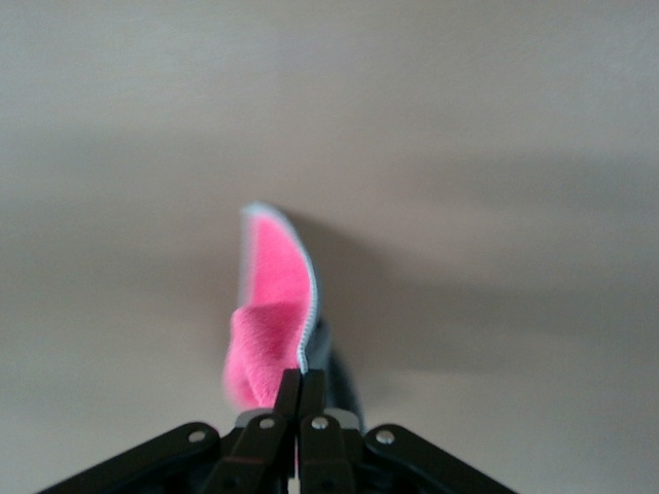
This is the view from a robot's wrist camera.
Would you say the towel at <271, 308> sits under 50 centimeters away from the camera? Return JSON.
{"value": true}

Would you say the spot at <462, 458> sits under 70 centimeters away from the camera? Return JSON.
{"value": true}

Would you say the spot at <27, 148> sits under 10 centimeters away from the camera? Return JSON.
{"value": false}

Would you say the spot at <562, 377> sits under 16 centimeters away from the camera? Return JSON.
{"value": false}

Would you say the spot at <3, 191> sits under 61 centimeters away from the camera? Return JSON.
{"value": true}

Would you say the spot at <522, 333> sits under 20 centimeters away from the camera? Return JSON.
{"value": false}

